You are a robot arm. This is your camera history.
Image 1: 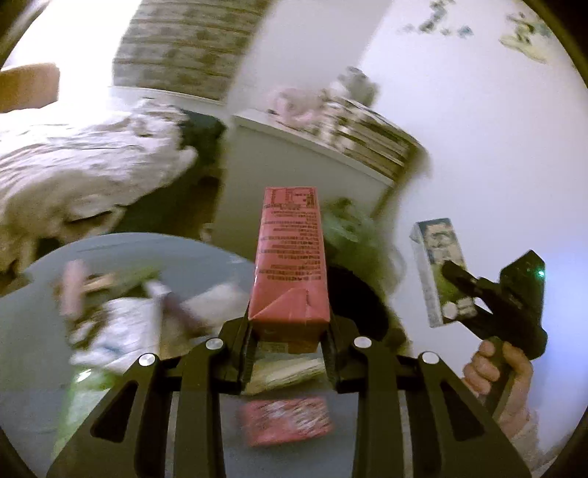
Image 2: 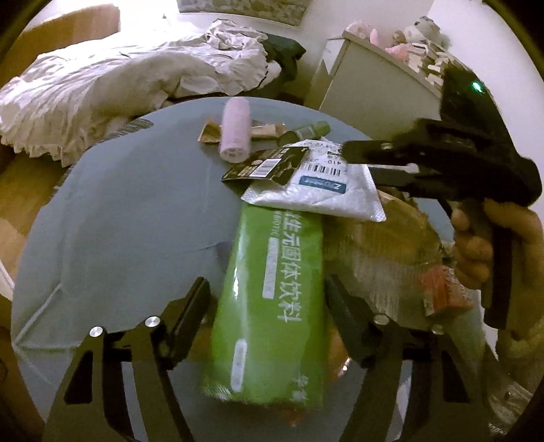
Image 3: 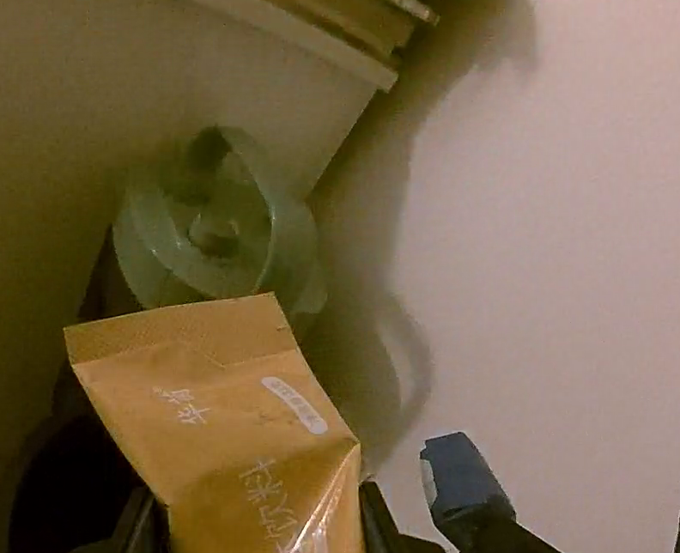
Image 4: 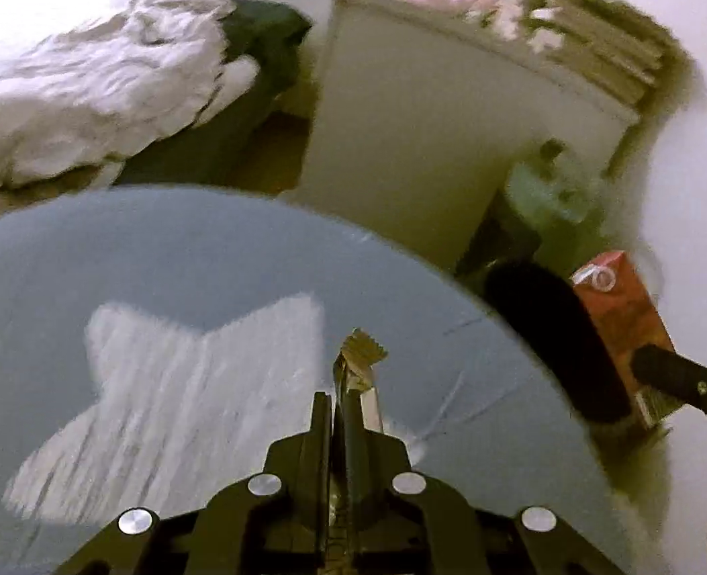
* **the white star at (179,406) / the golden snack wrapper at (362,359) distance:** 124 mm.
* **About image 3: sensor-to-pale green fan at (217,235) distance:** 388 mm.
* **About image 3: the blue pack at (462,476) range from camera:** 184 mm.
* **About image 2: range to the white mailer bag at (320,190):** 138 mm.
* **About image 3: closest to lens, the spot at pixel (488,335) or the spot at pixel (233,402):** The spot at pixel (233,402).
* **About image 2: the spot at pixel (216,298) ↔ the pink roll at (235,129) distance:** 141 mm.
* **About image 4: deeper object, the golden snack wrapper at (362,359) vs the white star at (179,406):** The white star.
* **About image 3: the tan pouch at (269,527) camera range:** 101 mm.
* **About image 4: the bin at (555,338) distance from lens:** 585 mm.
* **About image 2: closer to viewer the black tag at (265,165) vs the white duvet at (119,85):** The black tag.
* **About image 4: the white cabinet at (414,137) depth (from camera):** 681 mm.
